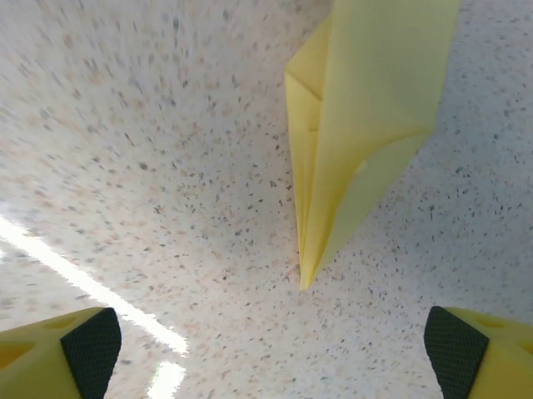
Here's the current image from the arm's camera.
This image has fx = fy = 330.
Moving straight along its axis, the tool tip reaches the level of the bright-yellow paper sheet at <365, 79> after 12.1 cm.
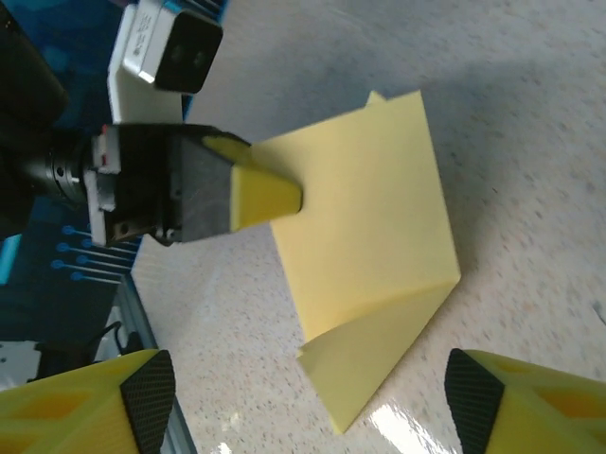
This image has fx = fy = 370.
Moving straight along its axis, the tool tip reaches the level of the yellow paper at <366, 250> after 10.1 cm.
